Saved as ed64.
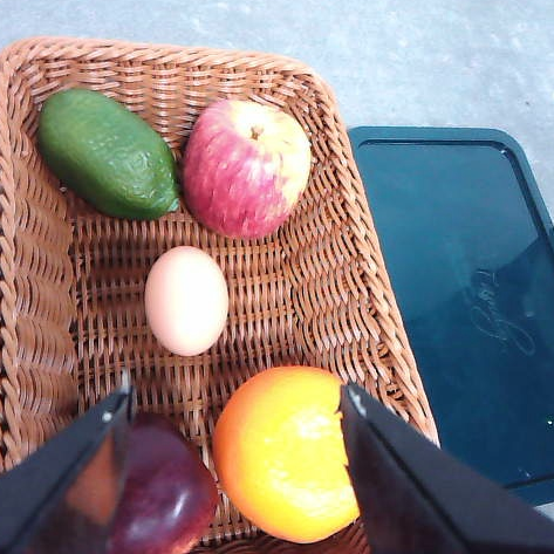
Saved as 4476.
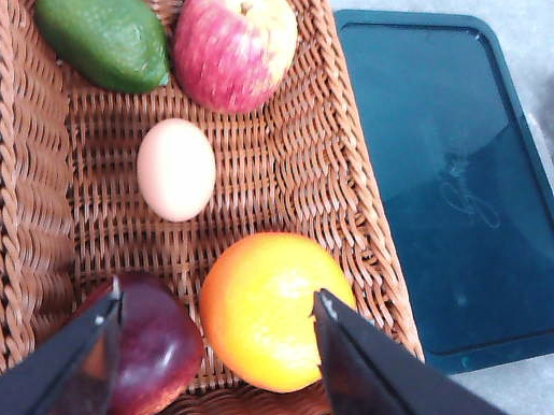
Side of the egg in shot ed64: left.
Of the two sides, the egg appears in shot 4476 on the left.
